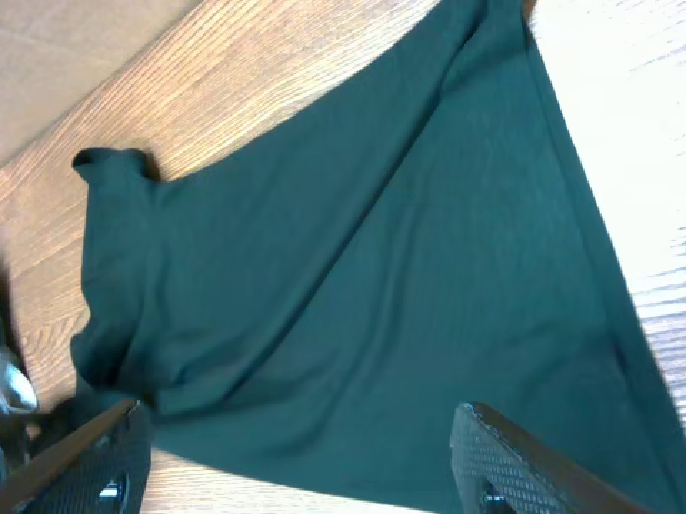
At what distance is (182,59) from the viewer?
1.571 feet

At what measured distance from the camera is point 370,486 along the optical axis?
15.17 inches

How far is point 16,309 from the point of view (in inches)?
24.55

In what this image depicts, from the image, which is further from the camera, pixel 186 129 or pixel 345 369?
pixel 186 129

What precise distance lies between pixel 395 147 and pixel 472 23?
104 mm

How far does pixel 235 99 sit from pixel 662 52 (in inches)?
13.27

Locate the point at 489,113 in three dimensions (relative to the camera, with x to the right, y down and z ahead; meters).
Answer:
(0.105, -0.104, 0.344)

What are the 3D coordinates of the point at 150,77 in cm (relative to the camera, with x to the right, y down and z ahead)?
(-21.6, -20.2, 50.0)

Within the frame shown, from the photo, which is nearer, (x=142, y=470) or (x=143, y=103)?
(x=142, y=470)

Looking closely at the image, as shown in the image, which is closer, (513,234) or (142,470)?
(142,470)

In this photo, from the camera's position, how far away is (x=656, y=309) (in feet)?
0.993

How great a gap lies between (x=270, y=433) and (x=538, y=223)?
288 millimetres

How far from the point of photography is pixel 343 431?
1.298 ft

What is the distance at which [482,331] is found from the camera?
1.137 ft

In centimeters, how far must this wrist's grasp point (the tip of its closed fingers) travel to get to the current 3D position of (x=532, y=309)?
27.5

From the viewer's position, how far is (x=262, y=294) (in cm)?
43.3

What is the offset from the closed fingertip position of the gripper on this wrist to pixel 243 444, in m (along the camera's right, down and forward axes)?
(-0.086, 0.145, 0.341)

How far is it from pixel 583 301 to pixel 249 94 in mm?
333

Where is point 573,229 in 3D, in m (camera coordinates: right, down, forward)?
(0.152, -0.018, 0.320)

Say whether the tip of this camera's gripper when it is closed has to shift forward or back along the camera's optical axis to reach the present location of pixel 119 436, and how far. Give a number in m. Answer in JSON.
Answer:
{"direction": "back", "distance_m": 0.017}

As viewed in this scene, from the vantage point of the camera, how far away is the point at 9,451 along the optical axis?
1.123 ft

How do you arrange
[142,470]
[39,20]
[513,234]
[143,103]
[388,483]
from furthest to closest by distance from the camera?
[143,103] > [39,20] > [388,483] > [513,234] > [142,470]

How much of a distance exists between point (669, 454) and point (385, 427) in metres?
0.183

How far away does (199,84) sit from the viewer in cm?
46.8

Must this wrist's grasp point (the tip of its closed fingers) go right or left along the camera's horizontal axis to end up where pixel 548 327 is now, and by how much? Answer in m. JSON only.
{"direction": "right", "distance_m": 0.147}

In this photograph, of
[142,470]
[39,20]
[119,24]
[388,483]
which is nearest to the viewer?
[142,470]

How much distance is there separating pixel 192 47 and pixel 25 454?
1.375ft
